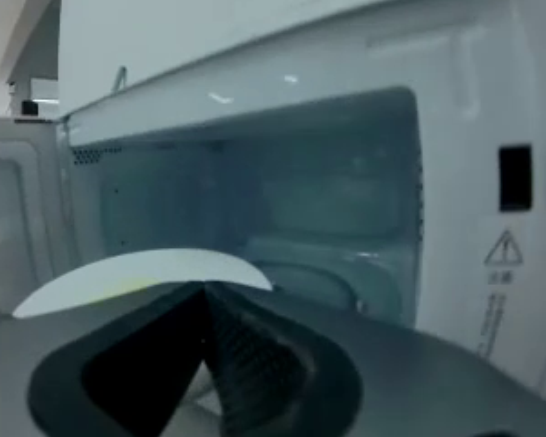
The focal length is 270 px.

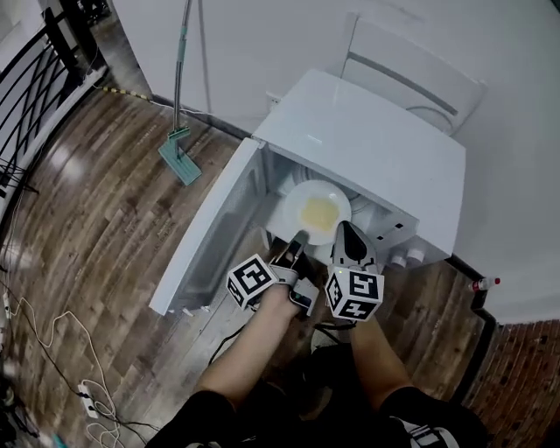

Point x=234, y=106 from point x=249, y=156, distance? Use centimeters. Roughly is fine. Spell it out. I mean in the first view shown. thirty centimetres
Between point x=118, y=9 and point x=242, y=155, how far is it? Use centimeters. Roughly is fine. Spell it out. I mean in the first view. seventy-nine centimetres
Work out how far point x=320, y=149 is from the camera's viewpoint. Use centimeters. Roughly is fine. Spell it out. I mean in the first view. thirty-seven centimetres
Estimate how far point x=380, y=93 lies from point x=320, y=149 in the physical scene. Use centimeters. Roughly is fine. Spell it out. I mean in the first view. twenty-eight centimetres
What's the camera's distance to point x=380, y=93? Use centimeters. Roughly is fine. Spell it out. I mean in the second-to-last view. nine centimetres
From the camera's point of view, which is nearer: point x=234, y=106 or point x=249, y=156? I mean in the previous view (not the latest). point x=234, y=106
